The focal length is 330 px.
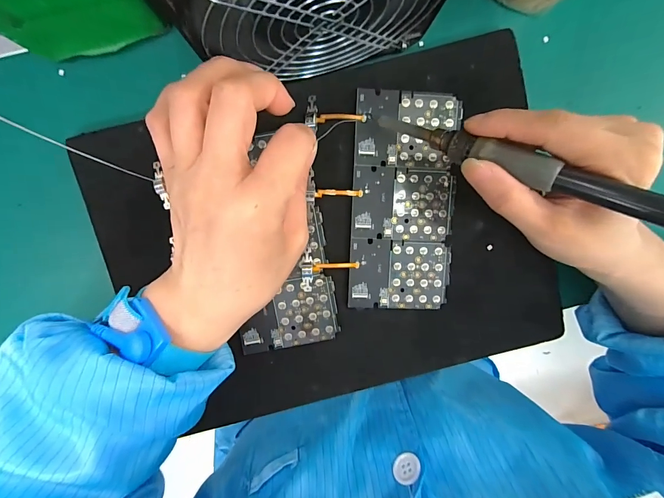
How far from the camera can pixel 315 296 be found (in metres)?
0.27

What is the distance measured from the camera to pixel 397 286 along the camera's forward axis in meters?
0.27

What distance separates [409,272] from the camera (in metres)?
0.27

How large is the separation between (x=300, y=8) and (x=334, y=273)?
0.17 metres

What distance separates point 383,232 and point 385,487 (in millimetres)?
179

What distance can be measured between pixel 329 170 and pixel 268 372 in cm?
16.9

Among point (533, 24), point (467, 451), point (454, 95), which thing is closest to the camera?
point (467, 451)

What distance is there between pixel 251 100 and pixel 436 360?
243 mm

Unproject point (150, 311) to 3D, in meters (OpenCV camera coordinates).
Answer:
(-0.099, 0.034, 0.182)

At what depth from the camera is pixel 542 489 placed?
0.20 meters

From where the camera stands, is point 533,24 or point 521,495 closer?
point 521,495

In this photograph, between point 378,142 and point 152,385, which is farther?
point 378,142

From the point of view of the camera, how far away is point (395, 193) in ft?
0.85

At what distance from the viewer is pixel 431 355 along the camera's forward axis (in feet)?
0.92

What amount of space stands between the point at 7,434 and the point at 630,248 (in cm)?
35.2

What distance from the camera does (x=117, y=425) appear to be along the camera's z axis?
16.8 cm

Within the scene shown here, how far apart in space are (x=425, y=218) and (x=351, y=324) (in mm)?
105

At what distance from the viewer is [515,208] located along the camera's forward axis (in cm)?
18.0

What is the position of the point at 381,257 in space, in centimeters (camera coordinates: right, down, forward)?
(3.9, 0.7, 26.6)

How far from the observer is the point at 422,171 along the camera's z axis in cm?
25.9

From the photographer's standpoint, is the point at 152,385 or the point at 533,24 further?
the point at 533,24

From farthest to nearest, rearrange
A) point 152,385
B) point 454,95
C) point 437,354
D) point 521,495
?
point 437,354 > point 454,95 > point 521,495 > point 152,385

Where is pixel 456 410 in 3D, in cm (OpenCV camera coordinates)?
(9.7, 12.6, 26.0)
